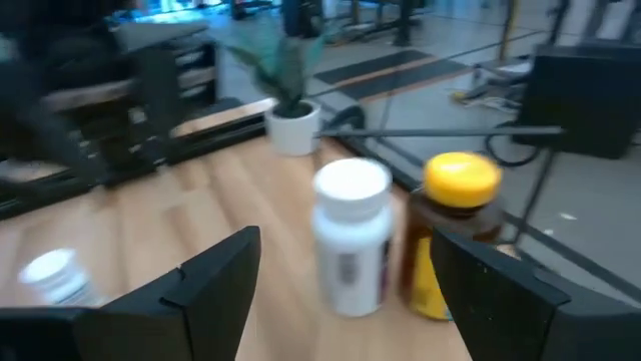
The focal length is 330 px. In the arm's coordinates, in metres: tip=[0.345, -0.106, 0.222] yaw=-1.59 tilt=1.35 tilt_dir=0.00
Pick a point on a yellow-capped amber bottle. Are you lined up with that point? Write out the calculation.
Yellow-capped amber bottle: at (453, 205)
Spot straight below the gripper: below the picture
Gap right in the picture ≈ 0.075 m
Gap up in the picture ≈ 0.092 m
Picture right, in the arm's axes = (cos(yaw), sin(yaw)) = (cos(-1.59), sin(-1.59)) = (-0.019, -1.000)
Picture up, in the arm's axes = (-sin(yaw), cos(yaw)) = (1.000, -0.019)
Move = gap right * picture right + gap up * picture up = 0.075 * (-0.019, -1.000) + 0.092 * (1.000, -0.019) = (0.091, -0.077) m
Target = tip + move = (0.345, -0.106) + (0.091, -0.077) = (0.436, -0.183) m
Length of the move = sqrt(0.091^2 + (-0.077)^2) = 0.119 m
Lined up (within 0.02 m)? 0.119 >= 0.02, so no
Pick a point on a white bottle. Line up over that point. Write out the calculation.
White bottle: at (353, 224)
Spot straight below the gripper: below the picture
Gap right in the picture ≈ 0.007 m
Gap up in the picture ≈ 0.095 m
Picture right, in the arm's axes = (cos(yaw), sin(yaw)) = (cos(-1.59), sin(-1.59)) = (-0.019, -1.000)
Picture up, in the arm's axes = (-sin(yaw), cos(yaw)) = (1.000, -0.019)
Move = gap right * picture right + gap up * picture up = 0.007 * (-0.019, -1.000) + 0.095 * (1.000, -0.019) = (0.095, -0.009) m
Target = tip + move = (0.345, -0.106) + (0.095, -0.009) = (0.440, -0.115) m
Length of the move = sqrt(0.095^2 + (-0.009)^2) = 0.095 m
Lined up before the move (within 0.02 m)? 0.095 >= 0.02, so no
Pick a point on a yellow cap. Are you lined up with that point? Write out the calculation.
Yellow cap: at (462, 173)
Spot straight below the gripper: below the picture
Gap right in the picture ≈ 0.082 m
Gap up in the picture ≈ 0.104 m
Picture right, in the arm's axes = (cos(yaw), sin(yaw)) = (cos(-1.59), sin(-1.59)) = (-0.019, -1.000)
Picture up, in the arm's axes = (-sin(yaw), cos(yaw)) = (1.000, -0.019)
Move = gap right * picture right + gap up * picture up = 0.082 * (-0.019, -1.000) + 0.104 * (1.000, -0.019) = (0.102, -0.084) m
Target = tip + move = (0.345, -0.106) + (0.102, -0.084) = (0.447, -0.190) m
Length of the move = sqrt(0.102^2 + (-0.084)^2) = 0.132 m
Lined up (within 0.02 m)? 0.132 >= 0.02, so no
